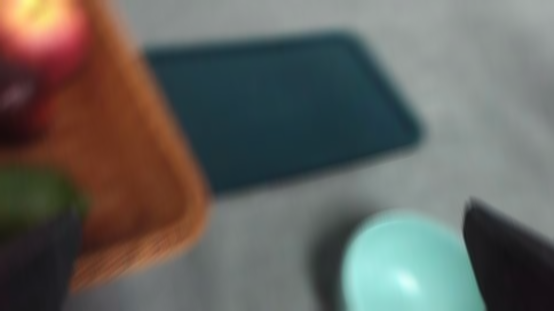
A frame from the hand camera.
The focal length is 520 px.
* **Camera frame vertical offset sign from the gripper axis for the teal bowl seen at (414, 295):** Down
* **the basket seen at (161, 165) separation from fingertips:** 25.1cm
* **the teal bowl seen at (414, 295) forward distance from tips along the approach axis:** 21.6cm
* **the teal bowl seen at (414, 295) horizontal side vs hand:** Right
